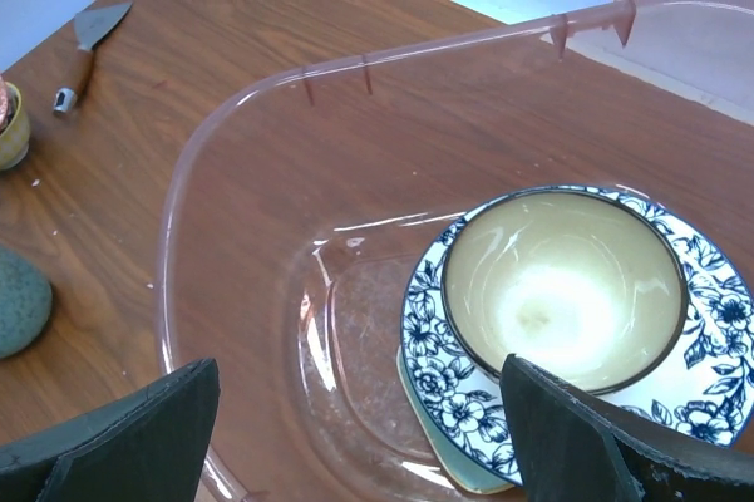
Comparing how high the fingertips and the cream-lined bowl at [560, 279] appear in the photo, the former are lower.
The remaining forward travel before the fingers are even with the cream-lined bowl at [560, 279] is 5.4 in.
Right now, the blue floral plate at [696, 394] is 9.7 in from the gripper tips.
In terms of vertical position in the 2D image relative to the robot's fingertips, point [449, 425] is further down.
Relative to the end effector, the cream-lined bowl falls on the right.
